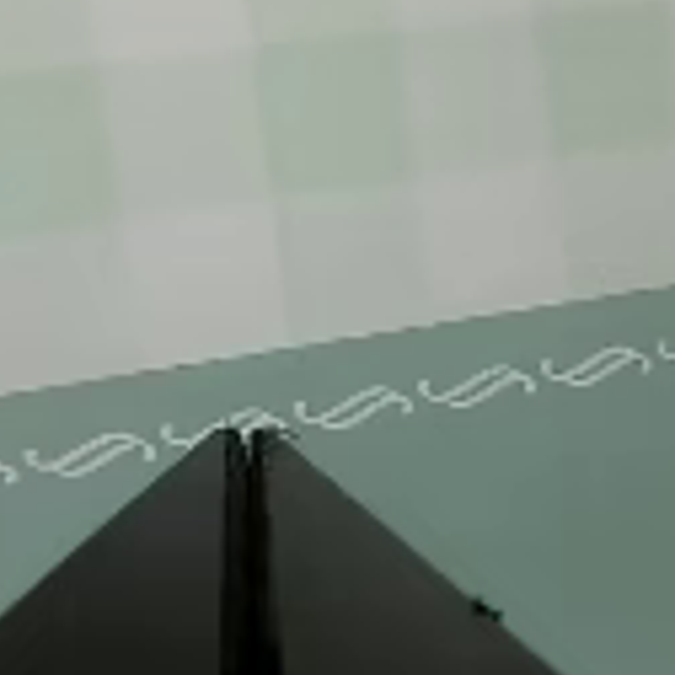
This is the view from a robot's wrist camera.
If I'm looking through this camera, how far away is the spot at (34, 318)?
~31.8 centimeters.
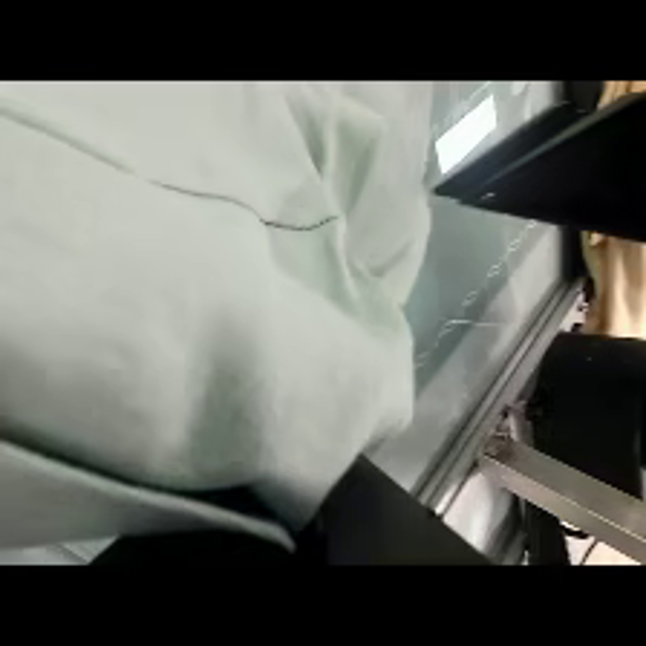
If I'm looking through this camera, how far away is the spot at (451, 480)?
~43.7 centimeters.
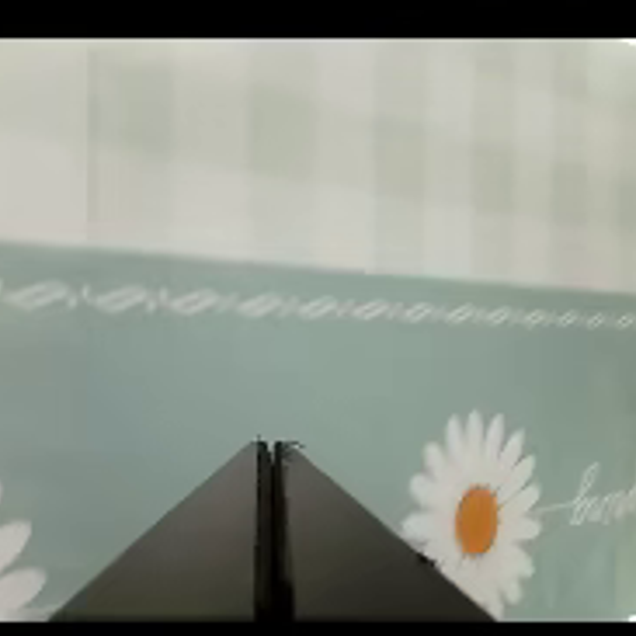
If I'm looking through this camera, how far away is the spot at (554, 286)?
~53.8 centimeters.
